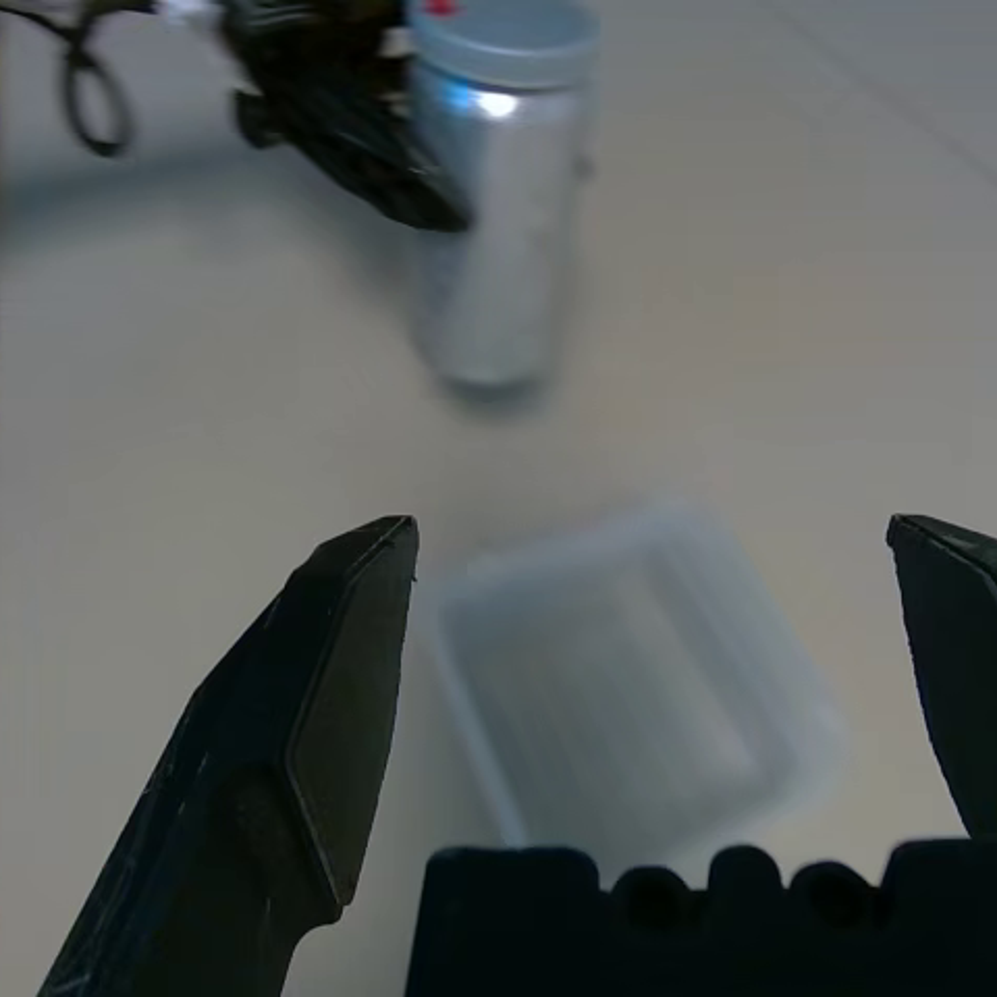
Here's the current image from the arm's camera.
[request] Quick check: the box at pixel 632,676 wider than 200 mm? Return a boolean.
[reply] false
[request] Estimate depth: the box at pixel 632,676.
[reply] Its depth is about 11.3 in.
